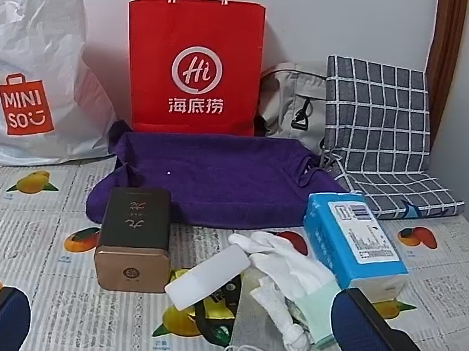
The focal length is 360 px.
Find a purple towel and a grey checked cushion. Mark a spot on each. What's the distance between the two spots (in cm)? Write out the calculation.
Purple towel: pixel (224, 181), depth ≈ 59.2 cm
Grey checked cushion: pixel (375, 107), depth ≈ 58.9 cm
Difference across the image ≈ 32.0 cm
Depth difference = 59.2 − 58.9 = 0.3 cm
Distance = √(difference across the image² + depth difference²) = √(32.0² + 0.3²) = 32.0 cm
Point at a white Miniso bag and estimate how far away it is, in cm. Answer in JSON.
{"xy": [45, 109], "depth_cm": 52.3}
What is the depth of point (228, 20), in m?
0.546
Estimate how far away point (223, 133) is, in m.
0.659
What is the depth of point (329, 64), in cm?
57.1
